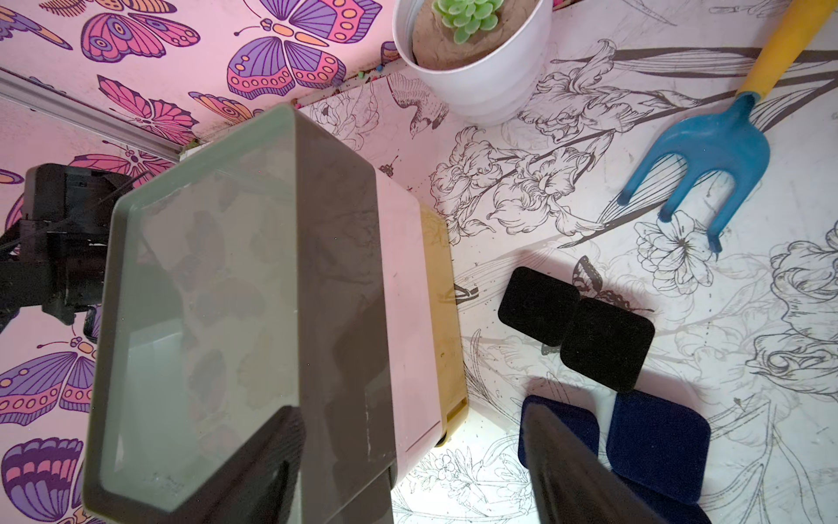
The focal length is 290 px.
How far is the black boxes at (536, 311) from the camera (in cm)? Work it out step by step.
Actual span ≈ 5.3 cm
Edge pixels: (527, 335), (550, 276)
Apparent span = √((550 − 527)² + (335 − 276)²) = 63 px
Depth = focal length × actual span / apparent span = 290 × 5.3 / 63 = 24.4 cm
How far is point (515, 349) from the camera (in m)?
0.285
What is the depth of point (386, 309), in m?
0.189
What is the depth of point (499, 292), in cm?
29.8
